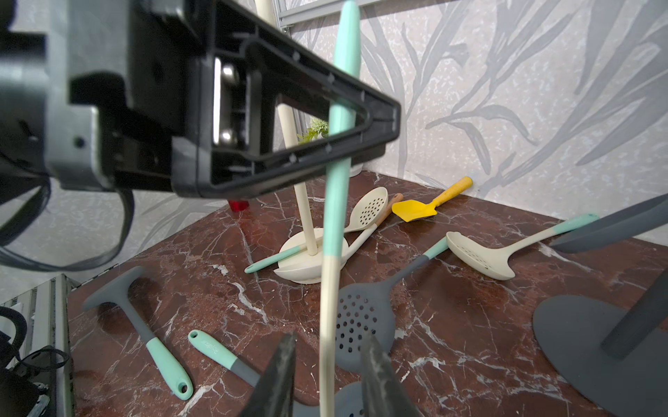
The arm brings its fingertips to the mint handle near 175,375 by translating the gripper 197 mm to the left, 226 mm down and 118 mm forward.
